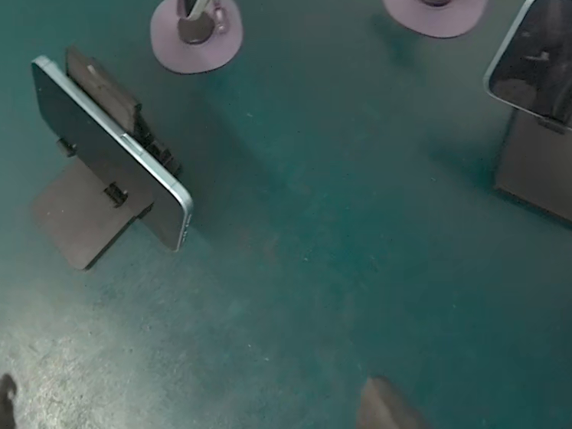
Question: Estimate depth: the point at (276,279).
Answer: I'd say 15.6 in.

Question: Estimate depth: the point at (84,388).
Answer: I'd say 14.6 in.

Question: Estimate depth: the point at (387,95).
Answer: I'd say 17.1 in.

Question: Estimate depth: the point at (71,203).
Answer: I'd say 15.6 in.

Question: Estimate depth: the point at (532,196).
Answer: I'd say 16.3 in.

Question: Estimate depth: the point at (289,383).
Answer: I'd say 15.1 in.

